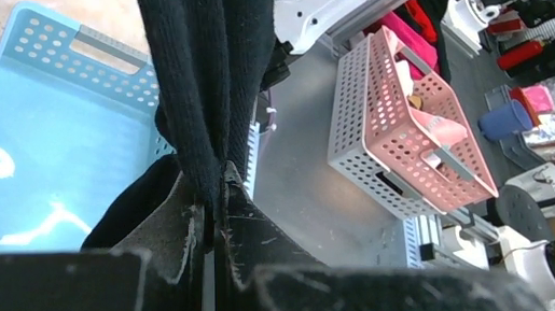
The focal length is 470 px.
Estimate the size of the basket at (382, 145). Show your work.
Actual size: about 32.4 cm
Edge pixels: (354, 48), (432, 214)
Apparent size = sqrt((432 - 354)^2 + (214 - 48)^2) = 183 px
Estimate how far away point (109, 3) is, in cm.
63.1
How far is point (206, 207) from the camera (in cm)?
10.4
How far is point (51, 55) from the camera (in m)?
0.50
